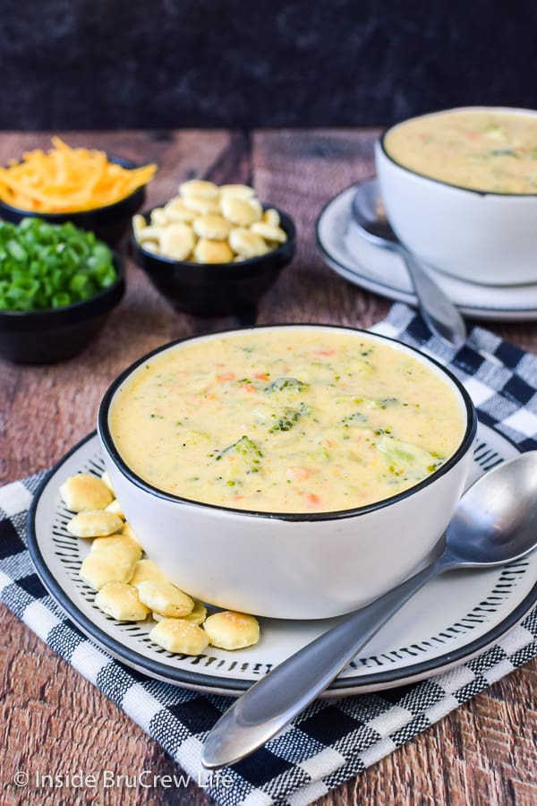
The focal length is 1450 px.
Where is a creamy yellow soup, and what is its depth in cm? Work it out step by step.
Position in the image: (286, 421)
Edges: (109, 421), (464, 421)
Apparent size = 464 − 109 = 355 px
Physical size ≈ 13.3 cm
Distance from the camera = focal length × physical size / apparent size = 1450 × 13.3 / 355 = 54.3 cm
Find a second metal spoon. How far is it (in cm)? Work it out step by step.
Position in the image: (417, 272)
Edges: (358, 188), (462, 344)
Apparent size = √((462 − 358)² + (344 − 188)²) = 187 px
Physical size ≈ 10.0 cm
Distance from the camera = focal length × physical size / apparent size = 1450 × 10.0 / 187 = 77.5 cm
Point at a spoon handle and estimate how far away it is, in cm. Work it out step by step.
Position in the image: (302, 678)
Edges: (203, 762), (445, 554)
Apparent size = √((445 − 203)² + (762 − 554)²) = 319 px
Physical size ≈ 10.5 cm
Distance from the camera = focal length × physical size / apparent size = 1450 × 10.5 / 319 = 47.7 cm
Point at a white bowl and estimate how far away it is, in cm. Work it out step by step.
Position in the image: (289, 540)
Edges: (139, 535), (445, 527)
Apparent size = √((445 − 139)² + (535 − 527)²) = 306 px
Physical size ≈ 10.5 cm
Distance from the camera = focal length × physical size / apparent size = 1450 × 10.5 / 306 = 49.8 cm
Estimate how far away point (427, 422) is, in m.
0.54
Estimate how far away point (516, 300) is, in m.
0.77
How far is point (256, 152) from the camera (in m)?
1.05
